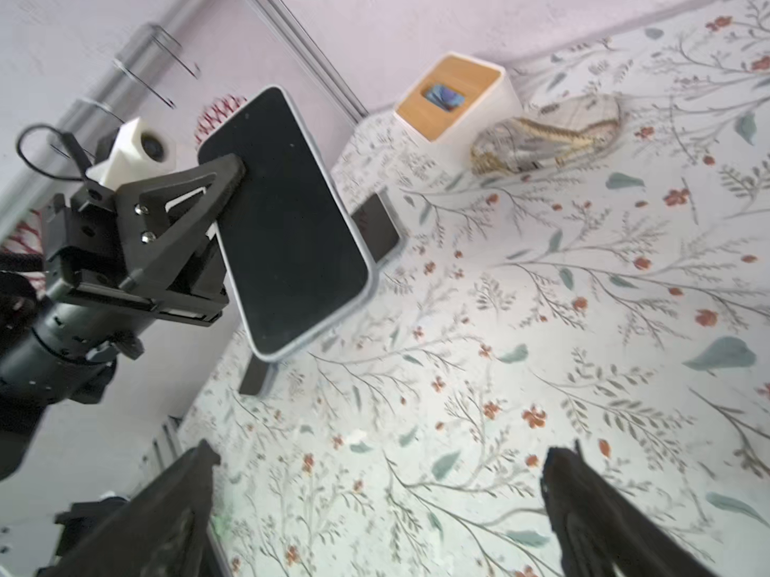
lateral/vertical alignment correction for the phone at 298,258
I need it in mm. Just the number. Positive means right and down.
[-41, -16]

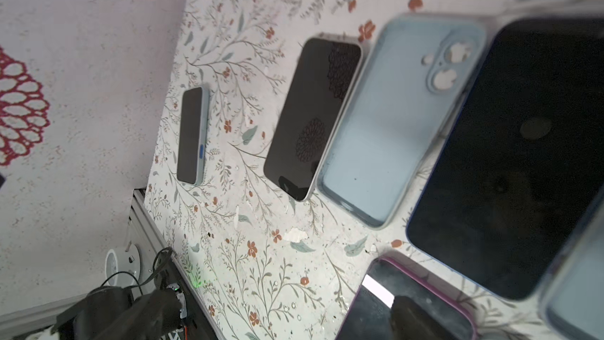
lateral/vertical alignment correction for the phone case at 402,102
I need it in mm. Just the number. Use signs: + is right and down.
[98, -52]

